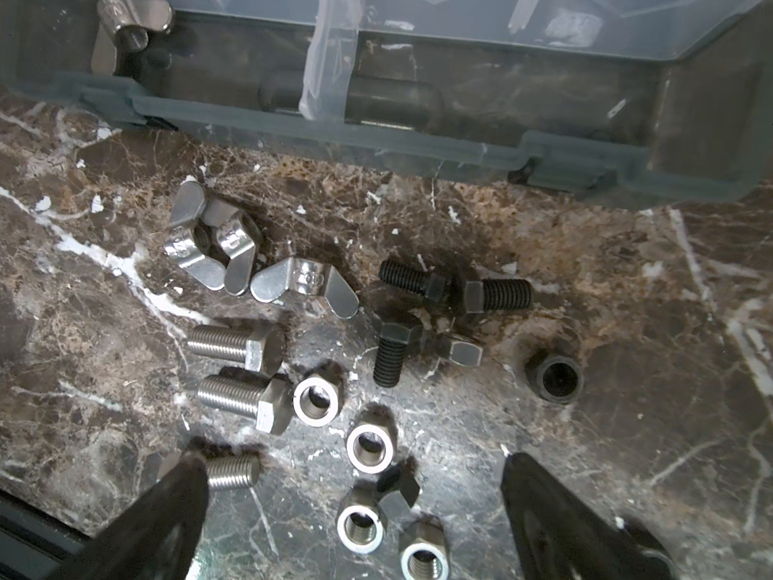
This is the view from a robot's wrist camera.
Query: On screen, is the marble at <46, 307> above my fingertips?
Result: Yes
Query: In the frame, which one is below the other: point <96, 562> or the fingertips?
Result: Point <96, 562>
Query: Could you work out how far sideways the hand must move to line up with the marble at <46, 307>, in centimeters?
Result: 19.7 centimeters left
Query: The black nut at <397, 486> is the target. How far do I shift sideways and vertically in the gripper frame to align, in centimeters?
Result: 1.9 centimeters right, 5.9 centimeters down
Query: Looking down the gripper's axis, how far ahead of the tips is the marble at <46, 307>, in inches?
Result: About 4.5 inches
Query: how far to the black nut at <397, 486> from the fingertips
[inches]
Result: About 2.8 inches
